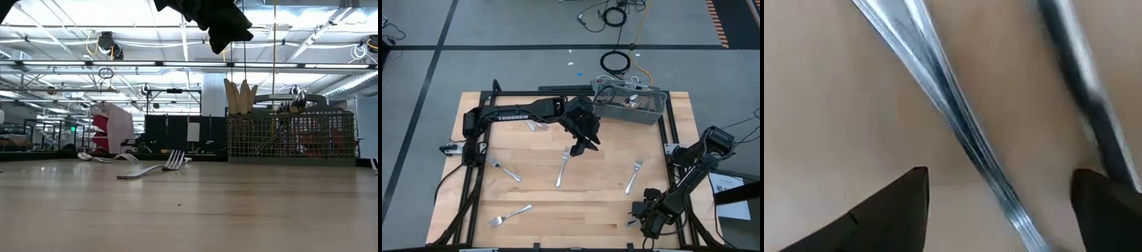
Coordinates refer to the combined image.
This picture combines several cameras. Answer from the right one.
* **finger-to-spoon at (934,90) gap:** 3.3 cm.
